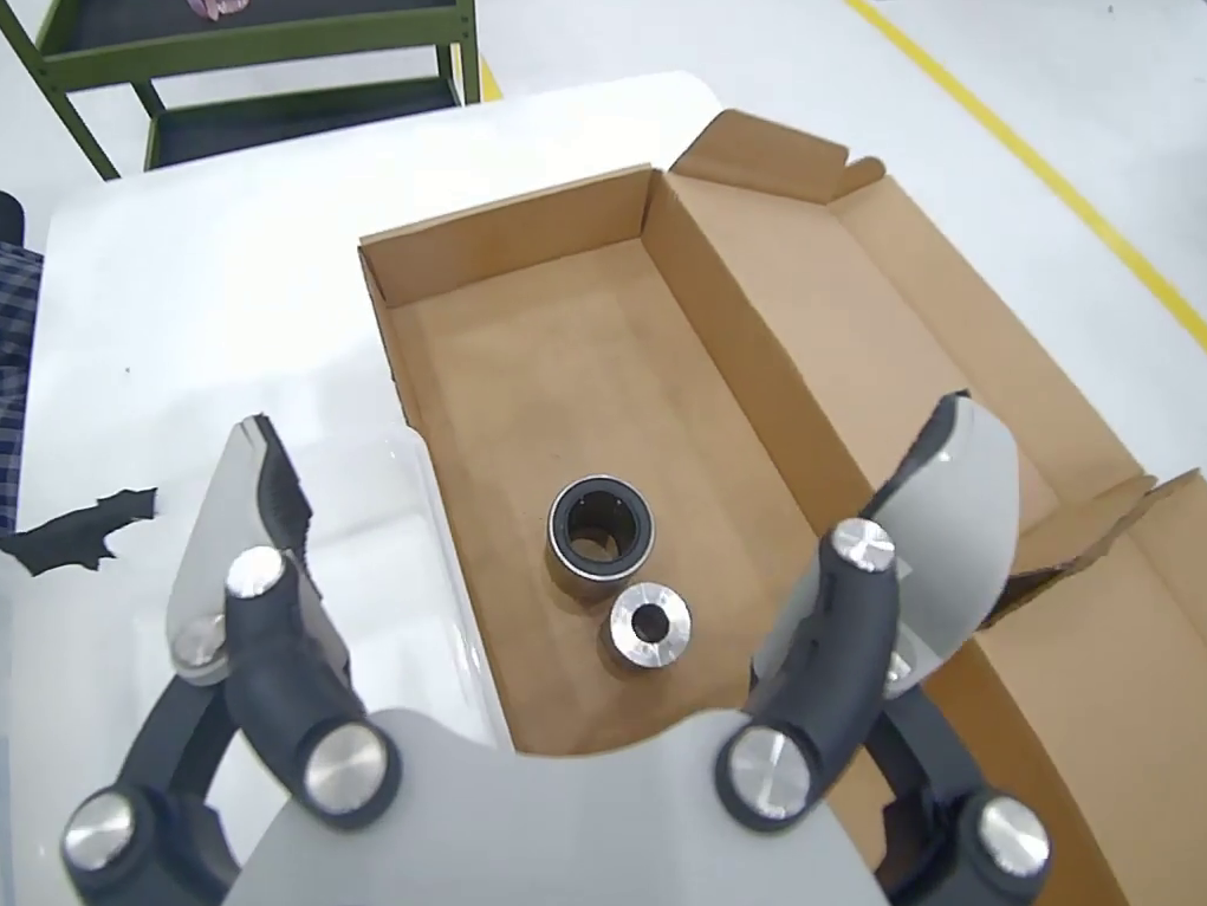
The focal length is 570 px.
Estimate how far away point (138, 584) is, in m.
0.291
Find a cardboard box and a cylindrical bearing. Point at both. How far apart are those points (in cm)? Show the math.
Cardboard box: at (737, 332), depth ≈ 35.8 cm
Cylindrical bearing: at (599, 528), depth ≈ 30.8 cm
Offset across the image ≈ 14.2 cm
Depth offset = 35.8 - 30.8 = 5.0 cm
Straight-line distance = √(offset across the image² + depth offset²) = √(14.2² + 5.0²) = 15.1 cm
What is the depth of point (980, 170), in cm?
149.0
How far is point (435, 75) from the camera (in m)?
1.425
